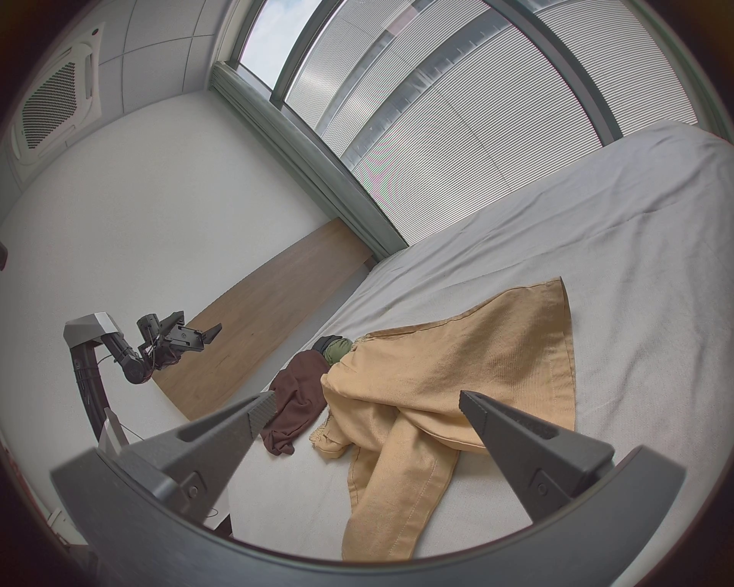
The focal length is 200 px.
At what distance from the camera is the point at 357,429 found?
0.768 ft

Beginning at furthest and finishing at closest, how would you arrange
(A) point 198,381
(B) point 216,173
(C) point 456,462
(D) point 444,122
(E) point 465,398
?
1. (B) point 216,173
2. (D) point 444,122
3. (A) point 198,381
4. (C) point 456,462
5. (E) point 465,398

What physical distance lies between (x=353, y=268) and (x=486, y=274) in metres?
1.02

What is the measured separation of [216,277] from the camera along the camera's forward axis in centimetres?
89.7

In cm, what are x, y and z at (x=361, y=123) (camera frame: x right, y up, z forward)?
(-2.7, 108.0, 101.8)

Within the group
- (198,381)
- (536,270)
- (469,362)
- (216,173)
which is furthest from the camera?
(216,173)

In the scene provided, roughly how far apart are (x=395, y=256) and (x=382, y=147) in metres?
0.70

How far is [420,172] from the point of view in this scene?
1041 mm

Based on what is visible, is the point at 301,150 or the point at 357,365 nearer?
the point at 357,365

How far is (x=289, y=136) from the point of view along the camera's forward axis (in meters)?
1.11

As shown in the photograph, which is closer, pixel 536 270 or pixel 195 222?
pixel 536 270

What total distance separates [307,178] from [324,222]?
358 mm

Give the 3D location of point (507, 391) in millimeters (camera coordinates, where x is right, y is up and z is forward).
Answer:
(158, -108, 178)

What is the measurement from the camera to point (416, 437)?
0.18 meters

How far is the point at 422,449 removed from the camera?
0.17 metres

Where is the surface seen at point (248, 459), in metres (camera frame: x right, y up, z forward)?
(-0.325, -0.456, 0.397)

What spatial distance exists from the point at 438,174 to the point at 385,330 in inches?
39.24

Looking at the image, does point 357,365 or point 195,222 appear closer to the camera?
point 357,365

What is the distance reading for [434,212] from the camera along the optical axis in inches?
45.45

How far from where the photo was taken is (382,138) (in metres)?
1.01

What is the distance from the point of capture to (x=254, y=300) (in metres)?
0.95

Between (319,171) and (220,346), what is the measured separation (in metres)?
1.22

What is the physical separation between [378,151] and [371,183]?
22.4 cm
